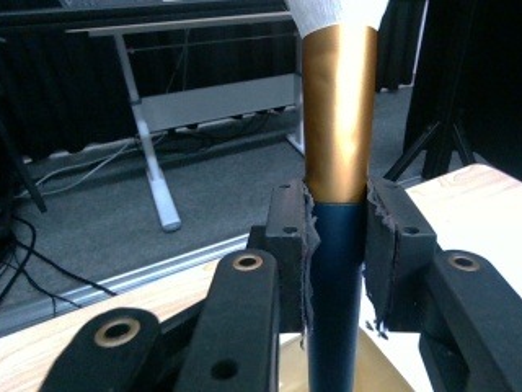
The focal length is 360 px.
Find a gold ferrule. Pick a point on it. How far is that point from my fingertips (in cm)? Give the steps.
Where the fingertips would meet: pixel (331, 219), depth ≈ 11.4 cm
Gold ferrule: pixel (338, 48), depth ≈ 8.4 cm
Ahead = object depth - fingertip depth = 8.4 - 11.4 = -3.0 cm
Right of the fingertips ≈ -0.1 cm
Down from the fingertips ≈ -4.2 cm
Distance = √(ahead² + right² + down²) = √((-3.0)² + (-0.1)² + (-4.2)²) = 5.2 cm
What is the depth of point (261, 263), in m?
0.07
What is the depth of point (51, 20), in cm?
90.0
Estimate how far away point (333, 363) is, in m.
0.11
